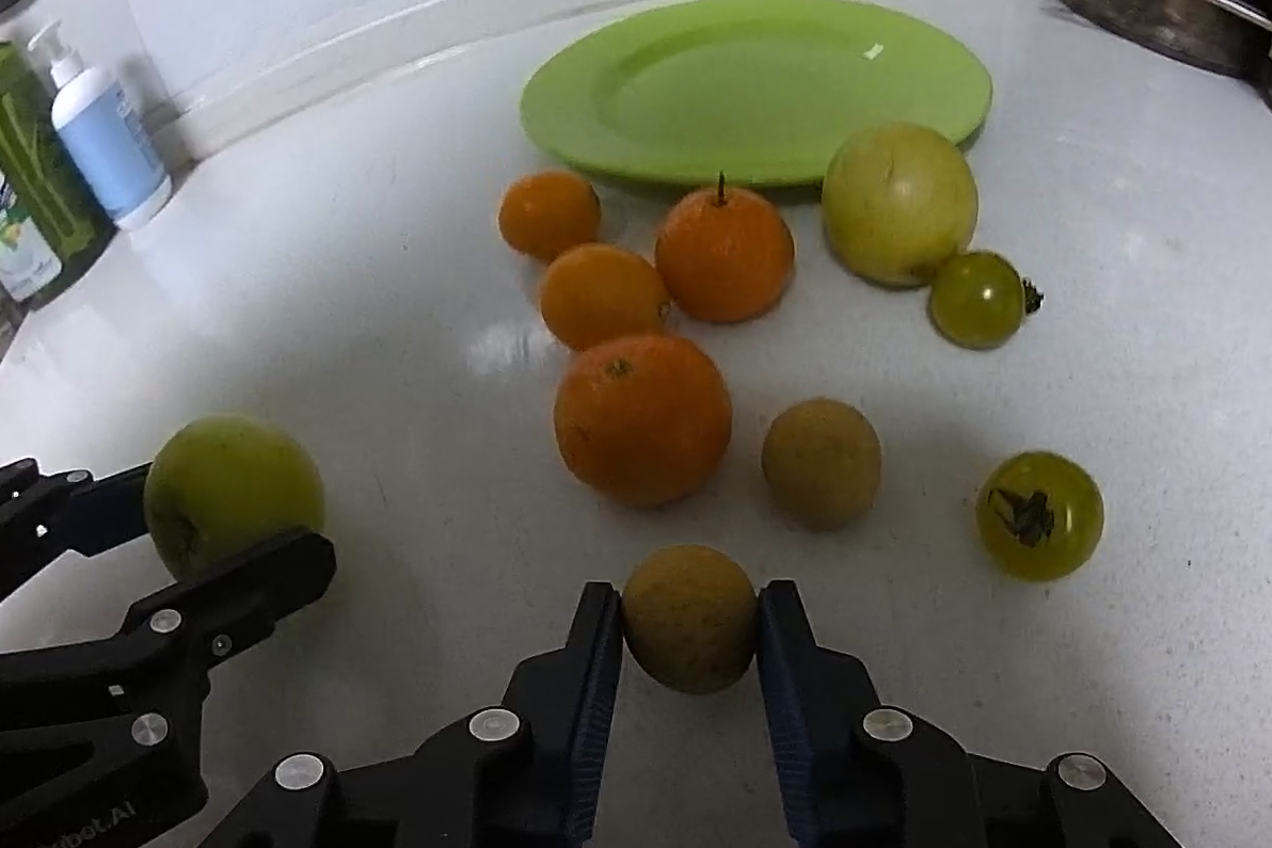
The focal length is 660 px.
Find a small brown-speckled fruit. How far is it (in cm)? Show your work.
Pixel: (687, 596)
Edge pixels: (689, 545), (689, 692)
Size in pixels = 692 - 545 = 147 px
Actual size: about 2.7 cm
Depth = focal length * actual size / size in pixels = 660 * 2.7 / 147 = 12.1 cm
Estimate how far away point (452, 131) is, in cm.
31.2
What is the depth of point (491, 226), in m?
0.25
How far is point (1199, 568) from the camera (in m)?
0.13
